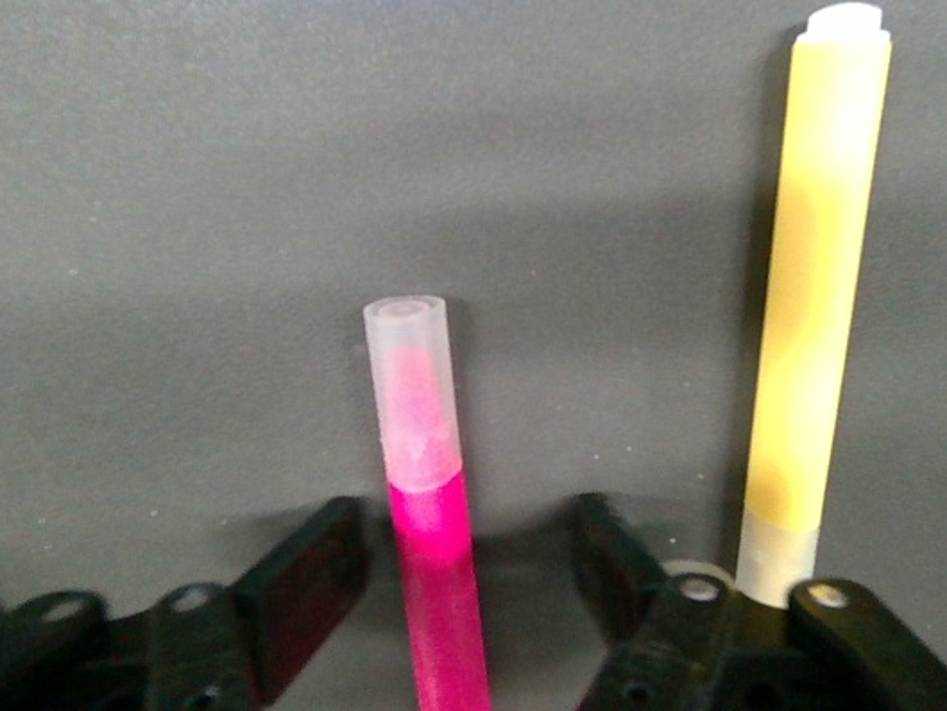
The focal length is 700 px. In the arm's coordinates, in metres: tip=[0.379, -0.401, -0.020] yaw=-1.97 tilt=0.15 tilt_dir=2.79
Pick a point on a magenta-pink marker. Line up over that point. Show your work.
Magenta-pink marker: at (423, 516)
Where the gripper would land: (470, 551)
Error right in the picture ≈ -0.007 m
Error up in the picture ≈ 0.023 m
Picture right, in the arm's axes = (cos(yaw), sin(yaw)) = (cos(-1.97), sin(-1.97)) = (-0.389, -0.921)
Picture up, in the arm's axes = (-sin(yaw), cos(yaw)) = (0.921, -0.389)
Move = error right × picture right + error up × picture up = -0.007 × (-0.389, -0.921) + 0.023 × (0.921, -0.389) = (0.024, -0.002) m
New position = tip + move = (0.379, -0.401) + (0.024, -0.002) = (0.403, -0.403) m
Distance to move = √(0.024² + (-0.002)²) = 0.024 m
Lined up before the move (within 0.02 m)? 0.024 ≥ 0.02, so no
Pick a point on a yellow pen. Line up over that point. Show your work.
Yellow pen: at (817, 301)
Where the gripper would land: (470, 551)
Error right in the picture ≈ 0.067 m
Error up in the picture ≈ 0.065 m
Picture right, in the arm's axes = (cos(yaw), sin(yaw)) = (cos(-1.97), sin(-1.97)) = (-0.389, -0.921)
Picture up, in the arm's axes = (-sin(yaw), cos(yaw)) = (0.921, -0.389)
Move = error right × picture right + error up × picture up = 0.067 × (-0.389, -0.921) + 0.065 × (0.921, -0.389) = (0.034, -0.087) m
New position = tip + move = (0.379, -0.401) + (0.034, -0.087) = (0.413, -0.488) m
Distance to move = √(0.034² + (-0.087)²) = 0.093 m
Lined up before the move (within 0.02 m)? 0.093 ≥ 0.02, so no
